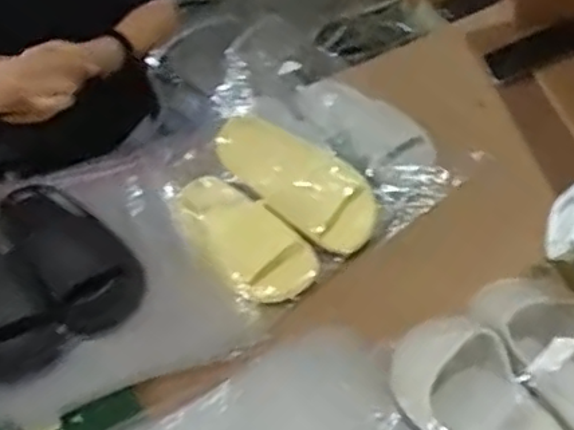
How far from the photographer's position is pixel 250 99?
1042 mm

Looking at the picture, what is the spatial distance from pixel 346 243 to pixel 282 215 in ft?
0.278

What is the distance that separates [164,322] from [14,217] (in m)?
0.271

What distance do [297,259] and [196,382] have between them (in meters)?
0.179

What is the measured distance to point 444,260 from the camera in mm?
945

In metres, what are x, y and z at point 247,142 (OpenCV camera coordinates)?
(-0.043, -0.092, 0.976)

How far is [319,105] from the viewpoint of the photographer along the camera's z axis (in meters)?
1.002

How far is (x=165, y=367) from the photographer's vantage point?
0.895 meters

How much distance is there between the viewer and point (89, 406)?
850 millimetres

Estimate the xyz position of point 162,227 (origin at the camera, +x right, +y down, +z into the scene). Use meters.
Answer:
(-0.153, 0.016, 1.046)

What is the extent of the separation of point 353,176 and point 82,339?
1.179 ft

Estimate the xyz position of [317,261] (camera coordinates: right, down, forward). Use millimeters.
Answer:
(40, 56, 906)

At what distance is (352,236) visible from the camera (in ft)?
2.975

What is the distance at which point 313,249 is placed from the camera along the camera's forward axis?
911mm

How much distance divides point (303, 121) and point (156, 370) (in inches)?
14.22

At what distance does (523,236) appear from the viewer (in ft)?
3.152

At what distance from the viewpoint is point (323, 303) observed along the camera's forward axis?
890mm

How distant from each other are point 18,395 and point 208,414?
22.1 centimetres
